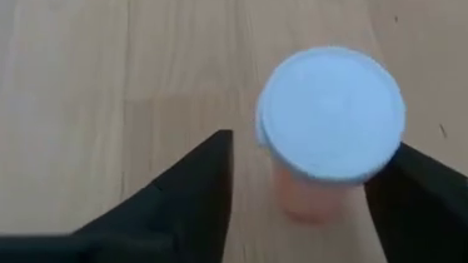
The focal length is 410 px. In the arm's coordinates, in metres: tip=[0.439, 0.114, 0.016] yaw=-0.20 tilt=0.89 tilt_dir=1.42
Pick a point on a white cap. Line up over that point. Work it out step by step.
White cap: at (330, 105)
Going straight down, the gripper lands at: (305, 145)
Gap right in the image ~ 0.003 m
Gap up in the image ~ -0.006 m (measured in the arm's xy plane; from this camera angle, the point appears above the landing spot)
Image right, in the arm's axes = (cos(yaw), sin(yaw)) = (cos(-0.20), sin(-0.20)) = (0.980, -0.199)
Image up, in the arm's axes = (-sin(yaw), cos(yaw)) = (0.199, 0.980)
Move = gap right * image right + gap up * image up = 0.003 * (0.980, -0.199) + (-0.006) * (0.199, 0.980) = (0.002, -0.006) m
Target = tip + move = (0.439, 0.114) + (0.002, -0.006) = (0.441, 0.108) m
Distance to move = sqrt(0.002**2 + (-0.006)**2) = 0.006 m
Lined up before moving (within 0.02 m)? 0.006 < 0.02, so yes
